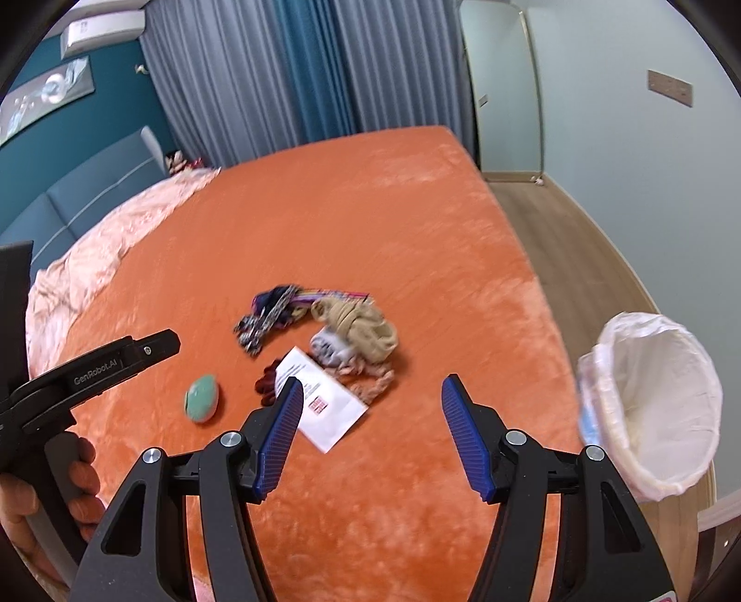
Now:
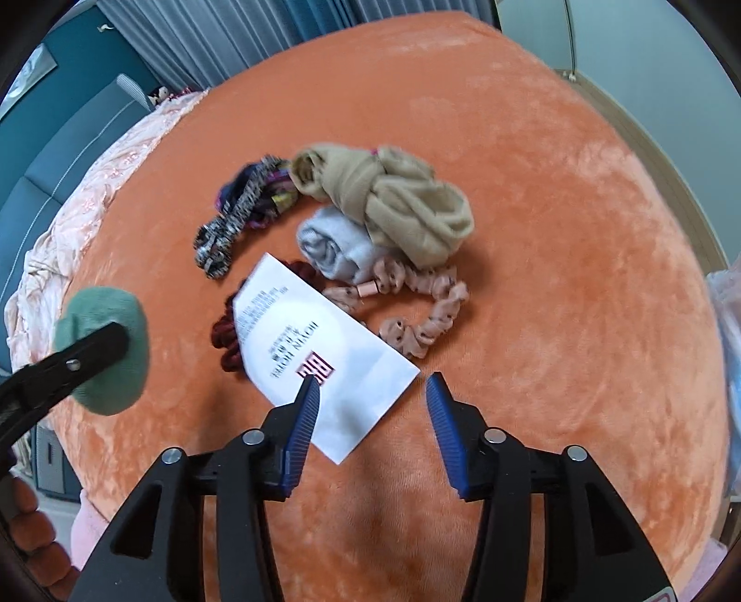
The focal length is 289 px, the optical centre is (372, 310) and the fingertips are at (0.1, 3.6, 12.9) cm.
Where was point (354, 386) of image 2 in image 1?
[335, 414]
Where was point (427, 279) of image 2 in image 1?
[375, 368]
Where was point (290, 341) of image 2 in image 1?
[307, 391]
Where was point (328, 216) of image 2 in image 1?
[328, 332]
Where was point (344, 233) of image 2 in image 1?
[336, 343]
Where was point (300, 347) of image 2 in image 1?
[311, 394]
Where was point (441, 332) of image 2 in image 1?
[379, 392]
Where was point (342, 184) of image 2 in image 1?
[338, 319]
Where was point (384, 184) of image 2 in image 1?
[357, 323]
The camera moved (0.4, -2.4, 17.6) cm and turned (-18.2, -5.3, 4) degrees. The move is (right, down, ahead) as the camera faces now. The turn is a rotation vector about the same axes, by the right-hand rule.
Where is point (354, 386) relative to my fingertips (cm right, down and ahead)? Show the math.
In image 1: (335, 414)
Lens distortion: too large to triangulate
Estimated depth ~ 14.3 cm
Right of the camera = (x - centre x) * depth / focal length = (354 - 372) * 14.3 / 289 = -0.9 cm
Down from the camera = (y - centre y) * depth / focal length = (386 - 310) * 14.3 / 289 = 3.8 cm
From the fingertips = (right, down, depth) - fingertips = (-0.9, 3.8, 14.3) - (0.1, 3.6, 12.9) = (-1.0, 0.2, 1.4) cm
Between the fingers? maybe
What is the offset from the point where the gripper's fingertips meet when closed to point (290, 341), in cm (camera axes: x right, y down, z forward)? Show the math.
In image 1: (307, 391)
Lens distortion: small
Without the rotation = (307, 391) rotated by (18.2, 5.3, -4) degrees = (339, 300)
Parallax in x = 339 - 290 = 49 px
Pixels from centre = 339 - 372 = -33 px
Depth = (focal length * move right - pixels from centre * move ahead) / parallax = (289 * 0.4 - (-33) * 17.6) / 49 = (115.6 - (-580.8)) / 49 = 696.4 / 49 = 14.2 cm
Right of the camera ~ -4.2 cm
Down from the camera ~ 1.5 cm
From the fingertips = (right, down, depth) - fingertips = (-4.2, 1.5, 14.2) - (0.1, 3.6, 12.9) = (-4.3, -2.1, 1.3) cm
Between the fingers? no
